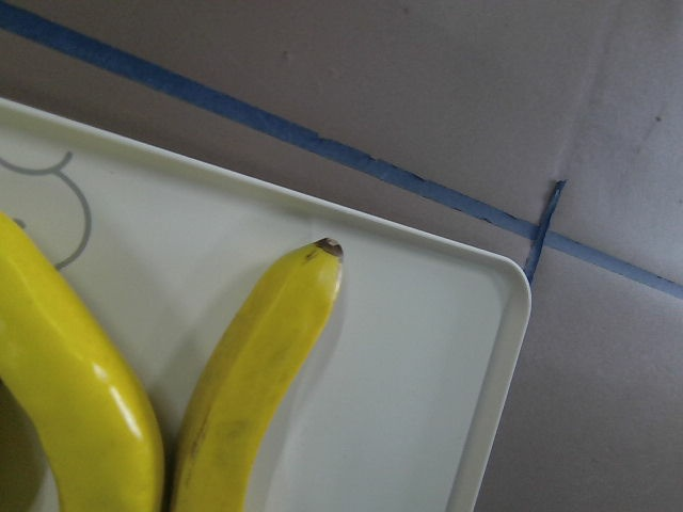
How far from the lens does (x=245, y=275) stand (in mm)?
240

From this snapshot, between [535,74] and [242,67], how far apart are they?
0.18 meters

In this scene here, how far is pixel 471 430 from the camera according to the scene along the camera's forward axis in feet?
1.04

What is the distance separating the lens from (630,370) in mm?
387

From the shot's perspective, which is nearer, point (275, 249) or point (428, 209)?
point (275, 249)

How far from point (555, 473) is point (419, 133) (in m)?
0.27

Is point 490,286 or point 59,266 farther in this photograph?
point 490,286

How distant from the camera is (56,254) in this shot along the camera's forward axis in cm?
20.4

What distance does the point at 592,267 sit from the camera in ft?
1.15

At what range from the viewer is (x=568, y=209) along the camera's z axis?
33.1cm

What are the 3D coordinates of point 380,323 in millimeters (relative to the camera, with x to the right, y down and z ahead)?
(21, 36, 278)

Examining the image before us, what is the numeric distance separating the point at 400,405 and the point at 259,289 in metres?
0.12

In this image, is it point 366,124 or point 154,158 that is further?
point 366,124

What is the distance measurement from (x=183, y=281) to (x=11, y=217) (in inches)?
2.80

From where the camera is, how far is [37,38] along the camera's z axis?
19.2cm

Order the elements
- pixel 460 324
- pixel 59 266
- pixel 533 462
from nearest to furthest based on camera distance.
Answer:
1. pixel 59 266
2. pixel 460 324
3. pixel 533 462

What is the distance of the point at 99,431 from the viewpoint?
18.7cm

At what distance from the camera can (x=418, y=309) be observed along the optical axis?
0.29 meters

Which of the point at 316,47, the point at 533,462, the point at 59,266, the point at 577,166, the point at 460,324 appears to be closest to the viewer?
the point at 59,266

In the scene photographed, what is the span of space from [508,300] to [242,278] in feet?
0.56

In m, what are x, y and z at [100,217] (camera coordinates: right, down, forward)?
(-0.101, -0.018, 0.209)

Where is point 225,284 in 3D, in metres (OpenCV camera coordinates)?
(-0.055, 0.012, 0.236)

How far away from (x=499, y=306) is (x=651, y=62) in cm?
20.8
